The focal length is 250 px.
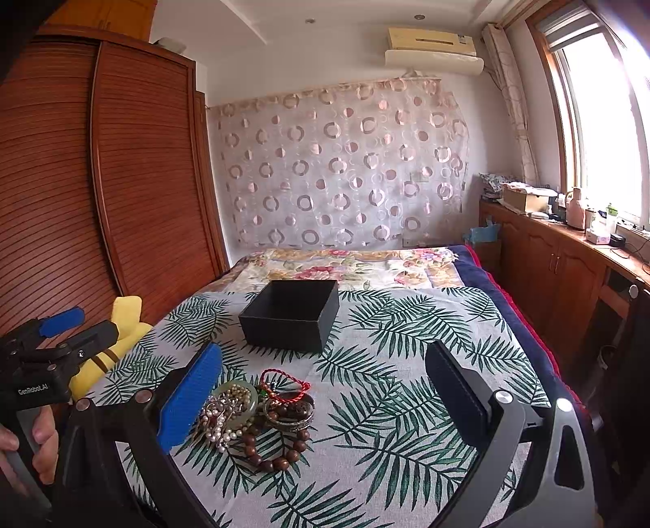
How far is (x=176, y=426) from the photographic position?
62 millimetres

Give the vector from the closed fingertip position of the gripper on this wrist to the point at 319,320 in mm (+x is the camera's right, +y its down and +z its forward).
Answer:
(-6, 26, 205)

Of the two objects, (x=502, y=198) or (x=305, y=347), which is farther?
(x=502, y=198)

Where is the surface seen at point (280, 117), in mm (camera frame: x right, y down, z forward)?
(-391, -1397, 1902)

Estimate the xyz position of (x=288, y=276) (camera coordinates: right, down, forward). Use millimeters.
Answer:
(-190, 14, 1344)

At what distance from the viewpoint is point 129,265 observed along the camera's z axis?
2.679 ft

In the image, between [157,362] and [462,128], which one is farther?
[462,128]

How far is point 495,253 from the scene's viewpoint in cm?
156.9

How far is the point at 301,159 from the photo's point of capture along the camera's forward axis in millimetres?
2034

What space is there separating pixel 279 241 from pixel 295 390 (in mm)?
2162

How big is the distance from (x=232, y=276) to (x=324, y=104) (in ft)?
5.364

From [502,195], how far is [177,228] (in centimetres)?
221.4

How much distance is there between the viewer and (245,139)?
2.016m

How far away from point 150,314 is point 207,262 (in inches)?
21.78

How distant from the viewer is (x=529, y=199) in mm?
1174

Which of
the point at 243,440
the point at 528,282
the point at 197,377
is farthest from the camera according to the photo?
the point at 528,282

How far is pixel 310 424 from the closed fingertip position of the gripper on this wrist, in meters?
0.159

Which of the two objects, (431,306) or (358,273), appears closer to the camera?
(431,306)

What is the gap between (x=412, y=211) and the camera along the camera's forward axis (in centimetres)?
205.5

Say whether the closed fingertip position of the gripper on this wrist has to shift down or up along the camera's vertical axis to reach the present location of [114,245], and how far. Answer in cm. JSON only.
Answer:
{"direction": "up", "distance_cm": 15.2}

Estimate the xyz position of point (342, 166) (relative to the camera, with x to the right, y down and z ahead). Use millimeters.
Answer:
(159, -924, 2012)

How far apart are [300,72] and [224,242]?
6.105 feet

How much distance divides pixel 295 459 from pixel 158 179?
1261mm

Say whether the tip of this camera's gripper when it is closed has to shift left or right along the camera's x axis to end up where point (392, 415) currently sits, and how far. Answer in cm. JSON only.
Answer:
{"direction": "right", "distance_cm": 7.3}

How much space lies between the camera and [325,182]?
6.845 ft

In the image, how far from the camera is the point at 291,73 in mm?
1729

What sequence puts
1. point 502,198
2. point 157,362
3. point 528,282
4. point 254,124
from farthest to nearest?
point 254,124 > point 502,198 > point 528,282 > point 157,362
